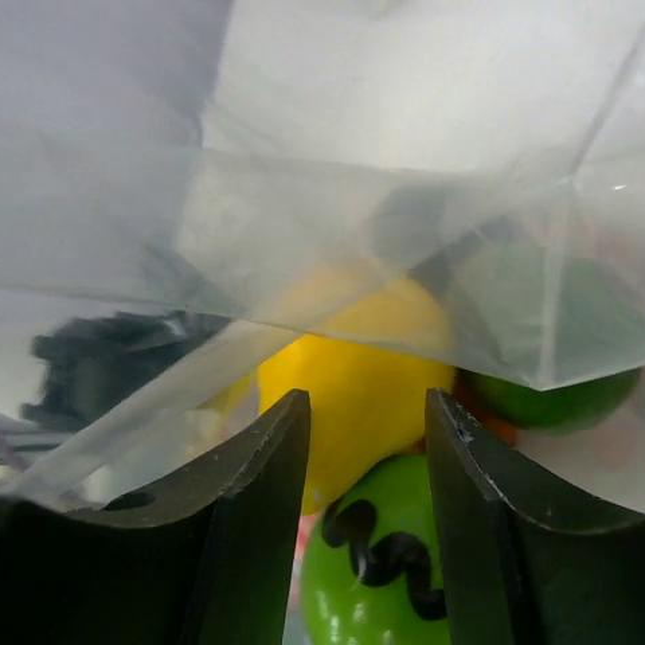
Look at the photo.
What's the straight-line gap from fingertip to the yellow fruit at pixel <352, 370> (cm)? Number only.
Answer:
1.5
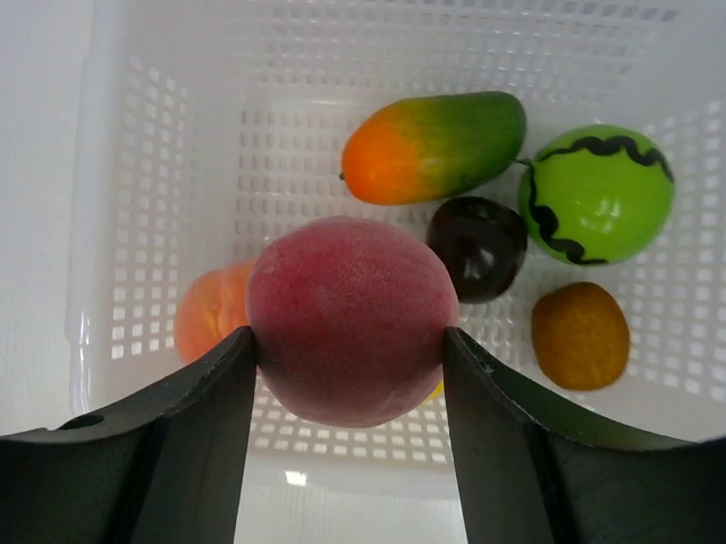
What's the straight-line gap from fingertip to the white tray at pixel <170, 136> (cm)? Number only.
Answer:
18.6
